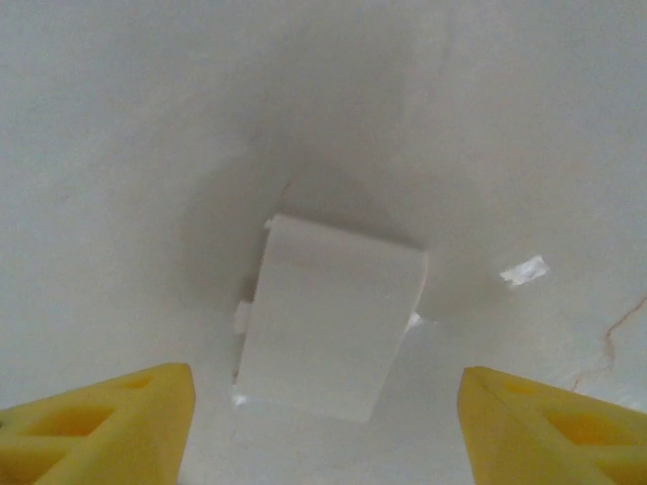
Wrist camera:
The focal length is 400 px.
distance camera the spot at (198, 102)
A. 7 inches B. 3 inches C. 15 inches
B

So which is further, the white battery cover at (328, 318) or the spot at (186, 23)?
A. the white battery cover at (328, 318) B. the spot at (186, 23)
A

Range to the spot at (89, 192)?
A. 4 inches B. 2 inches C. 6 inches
A

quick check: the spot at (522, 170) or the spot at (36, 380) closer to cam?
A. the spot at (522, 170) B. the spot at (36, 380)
A

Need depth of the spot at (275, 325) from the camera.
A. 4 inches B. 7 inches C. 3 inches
A

